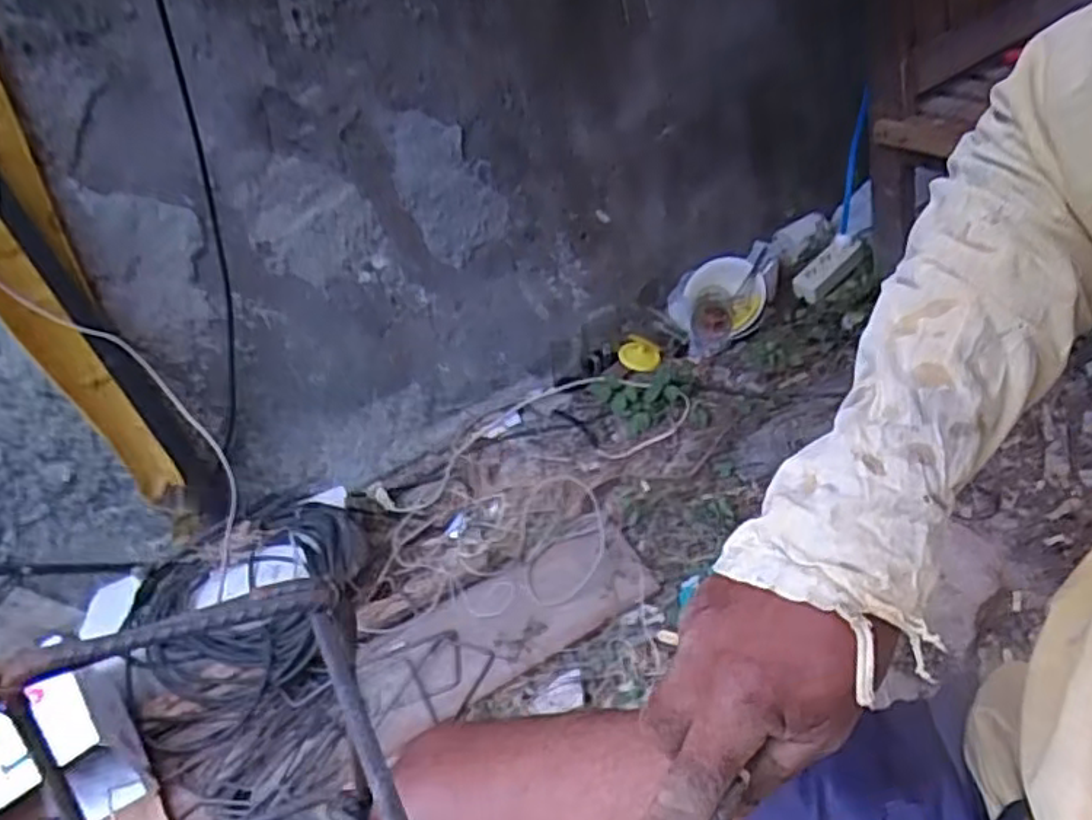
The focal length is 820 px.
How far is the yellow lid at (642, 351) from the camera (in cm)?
150.8
